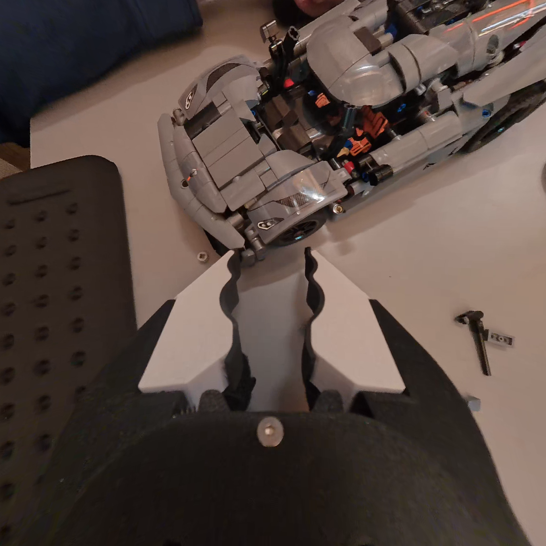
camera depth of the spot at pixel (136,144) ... 8 inches
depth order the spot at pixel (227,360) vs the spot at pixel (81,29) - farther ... the spot at pixel (81,29)
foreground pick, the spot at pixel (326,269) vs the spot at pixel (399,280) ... the spot at pixel (326,269)
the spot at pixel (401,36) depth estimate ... 5 inches
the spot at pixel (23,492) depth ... 5 inches
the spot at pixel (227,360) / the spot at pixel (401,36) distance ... 7 inches
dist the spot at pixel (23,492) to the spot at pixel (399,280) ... 11 inches
